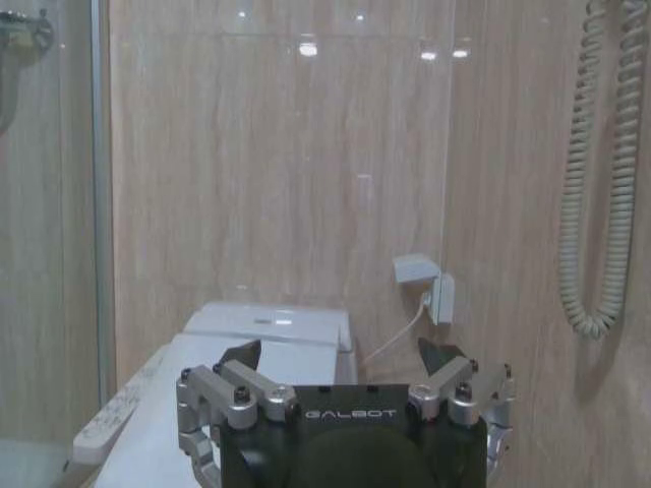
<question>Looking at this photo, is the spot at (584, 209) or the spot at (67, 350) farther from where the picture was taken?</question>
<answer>The spot at (67, 350).</answer>
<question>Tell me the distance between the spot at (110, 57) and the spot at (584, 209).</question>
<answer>1.268 metres.</answer>
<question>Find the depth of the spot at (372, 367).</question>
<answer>1.023 metres.</answer>
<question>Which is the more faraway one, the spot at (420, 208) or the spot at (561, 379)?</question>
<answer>The spot at (420, 208).</answer>
